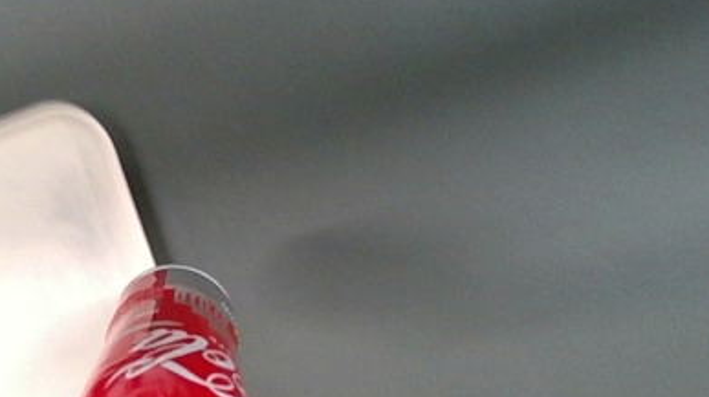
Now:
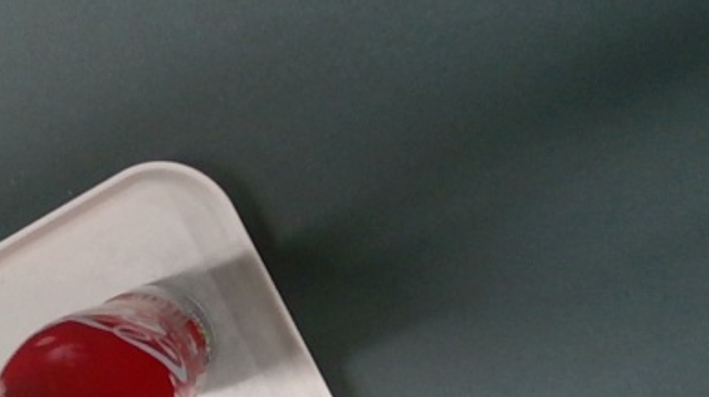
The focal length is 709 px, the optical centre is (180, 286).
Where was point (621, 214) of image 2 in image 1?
[379, 196]
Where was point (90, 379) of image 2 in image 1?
moved
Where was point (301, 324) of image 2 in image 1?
[153, 241]
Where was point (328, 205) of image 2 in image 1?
[184, 159]
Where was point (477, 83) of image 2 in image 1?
[297, 88]
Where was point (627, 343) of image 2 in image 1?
[370, 284]
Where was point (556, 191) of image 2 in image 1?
[338, 172]
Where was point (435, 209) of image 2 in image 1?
[256, 173]
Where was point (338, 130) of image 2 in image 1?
[197, 106]
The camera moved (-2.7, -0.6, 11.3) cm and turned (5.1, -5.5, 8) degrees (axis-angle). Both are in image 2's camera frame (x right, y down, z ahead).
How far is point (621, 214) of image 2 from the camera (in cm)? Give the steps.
In image 1: (379, 196)
Lens distortion: small
Without the rotation = (379, 196) rotated by (-5.1, 5.5, -8) degrees = (442, 225)
Shift in x = 442 - 621 = -179 px
Pixels from centre = 442 - 180 = 262 px
Depth = (focal length · move right - pixels from centre · move ahead) / shift = (709 · (-2.7) - 262 · 11.3) / (-179) = (-1914.3 - 2960.6) / (-179) = -4874.9 / (-179) = 27.2 cm
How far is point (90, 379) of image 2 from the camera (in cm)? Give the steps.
In image 1: it moved, so can't triangulate
Depth by eye ≈ 16.2 cm
